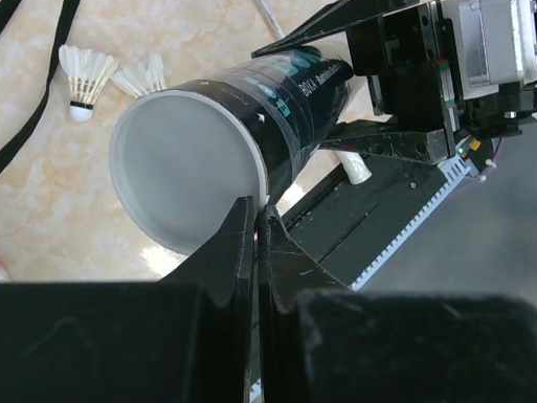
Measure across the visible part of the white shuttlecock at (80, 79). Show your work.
Actual size ≈ 7.6 cm
Endpoints: (69, 113), (90, 50)
Size in the image = sqrt((90 - 69)^2 + (113 - 50)^2) = 66 px
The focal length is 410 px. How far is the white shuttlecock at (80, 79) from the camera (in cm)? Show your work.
Depth = focal length * actual size / size in the image = 410 * 7.6 / 66 = 47.2 cm
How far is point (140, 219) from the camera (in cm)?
16.5
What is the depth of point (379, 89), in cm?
30.8
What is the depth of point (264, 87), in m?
0.170
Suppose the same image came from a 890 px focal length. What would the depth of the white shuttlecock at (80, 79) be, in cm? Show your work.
Depth = focal length * actual size / size in the image = 890 * 7.6 / 66 = 102.5 cm
